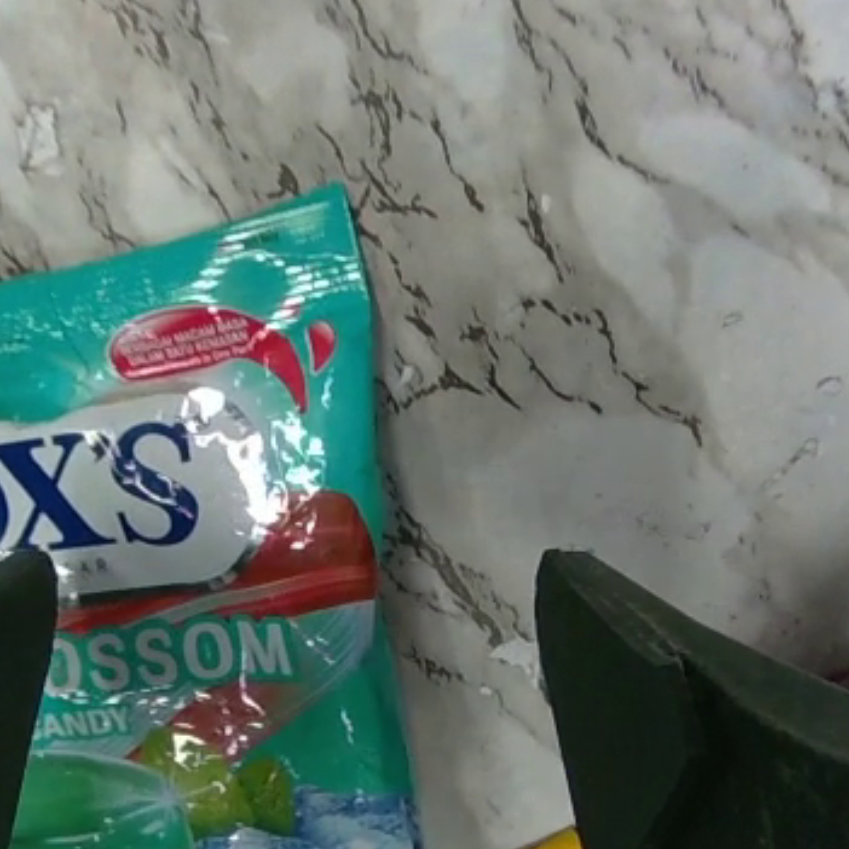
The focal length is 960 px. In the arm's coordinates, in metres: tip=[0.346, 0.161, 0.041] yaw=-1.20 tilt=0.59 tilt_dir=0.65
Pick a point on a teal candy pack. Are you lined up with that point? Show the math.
Teal candy pack: pixel (148, 414)
Spot straight below the gripper: (297, 561)
Error right in the picture ≈ -0.025 m
Error up in the picture ≈ 0.021 m
Picture right, in the arm's axes = (cos(yaw), sin(yaw)) = (cos(-1.20), sin(-1.20)) = (0.362, -0.932)
Picture up, in the arm's axes = (-sin(yaw), cos(yaw)) = (0.932, 0.362)
Move = error right * picture right + error up * picture up = -0.025 * (0.362, -0.932) + 0.021 * (0.932, 0.362) = (0.011, 0.031) m
Goal = tip + move = (0.346, 0.161) + (0.011, 0.031) = (0.357, 0.192) m
Length of the move = sqrt(0.011^2 + 0.031^2) = 0.033 m
Lined up (within 0.02 m)? 0.033 >= 0.02, so no
